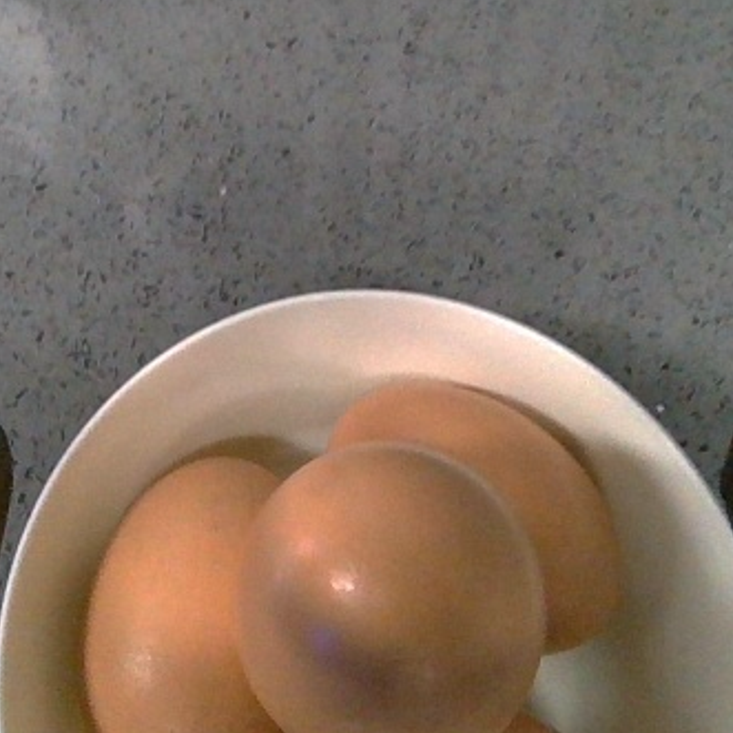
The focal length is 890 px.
Straight-line distance, gripper fingertips to the bowl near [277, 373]?
Roughly 6.7 cm.
from the fingertips, is the egg near [390, 636] under 4 cm away
Yes.
